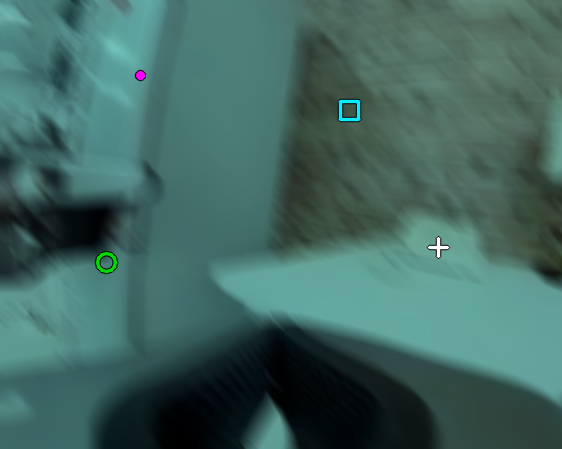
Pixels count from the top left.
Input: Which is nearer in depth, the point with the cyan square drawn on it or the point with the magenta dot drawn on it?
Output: The point with the magenta dot drawn on it.
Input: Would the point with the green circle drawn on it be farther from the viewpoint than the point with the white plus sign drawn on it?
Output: Yes.
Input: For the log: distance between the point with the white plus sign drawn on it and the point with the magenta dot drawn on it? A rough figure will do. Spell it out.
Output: Six hundred ninety-four millimetres.
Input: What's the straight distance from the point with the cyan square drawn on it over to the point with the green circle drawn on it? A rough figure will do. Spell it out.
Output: Eight hundred thirty-one millimetres.
